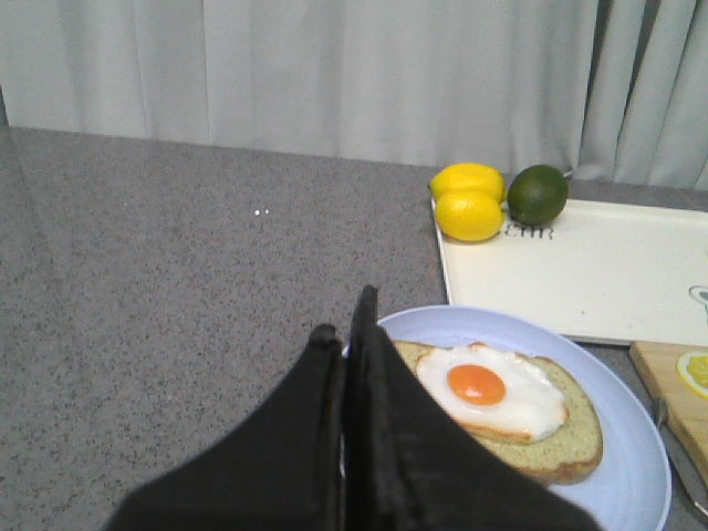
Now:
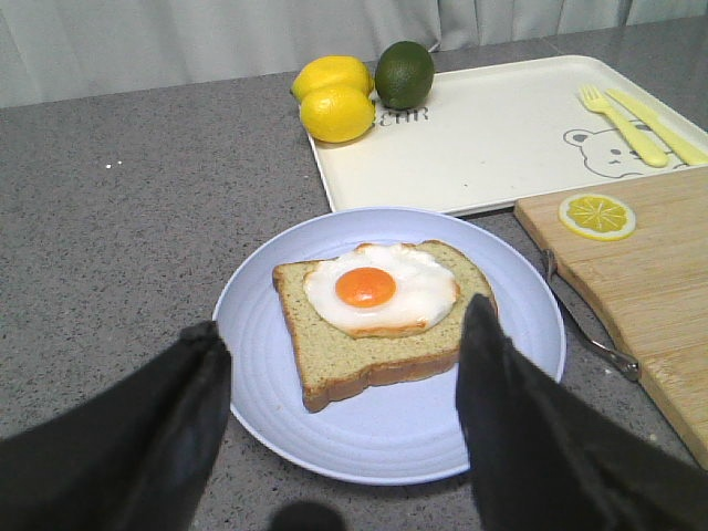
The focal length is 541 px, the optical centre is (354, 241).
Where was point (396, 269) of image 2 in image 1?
[508, 376]
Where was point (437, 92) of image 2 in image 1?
[566, 216]
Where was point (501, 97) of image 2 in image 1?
[629, 237]
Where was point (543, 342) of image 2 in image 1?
[646, 490]
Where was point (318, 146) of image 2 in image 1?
[444, 239]
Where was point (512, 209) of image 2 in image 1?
[628, 348]
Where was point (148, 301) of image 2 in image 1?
[271, 340]
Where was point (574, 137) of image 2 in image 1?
[700, 294]
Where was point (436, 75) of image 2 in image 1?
[568, 201]
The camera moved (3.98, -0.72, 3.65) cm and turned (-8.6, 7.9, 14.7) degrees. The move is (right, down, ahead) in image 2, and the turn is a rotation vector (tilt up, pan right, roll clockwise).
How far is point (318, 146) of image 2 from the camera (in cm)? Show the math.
Same point in image 1: (444, 239)
Lens distortion: small
With the camera's turn undone = (444, 239) rotated by (8.6, -7.9, -14.7) degrees = (356, 145)
Shift in x = 356 - 318 = 38 px
Pixels from centre = 356 - 354 = 2 px
Depth = (focal length · move right - pixels from centre · move ahead) / shift = (541 · 3.98 - 2 · 3.65) / 38 = (2153.18 - 7.3) / 38 = 2145.88 / 38 = 56.5 cm
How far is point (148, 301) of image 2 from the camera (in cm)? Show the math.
Same point in image 1: (271, 340)
Lens distortion: small
With the camera's turn undone = (271, 340) rotated by (8.6, -7.9, -14.7) degrees = (214, 288)
Shift in x = 214 - 148 = 66 px
Pixels from centre = 214 - 354 = -140 px
Depth = (focal length · move right - pixels from centre · move ahead) / shift = (541 · 3.98 - (-140) · 3.65) / 66 = (2153.18 - (-511)) / 66 = 2664.18 / 66 = 40.4 cm
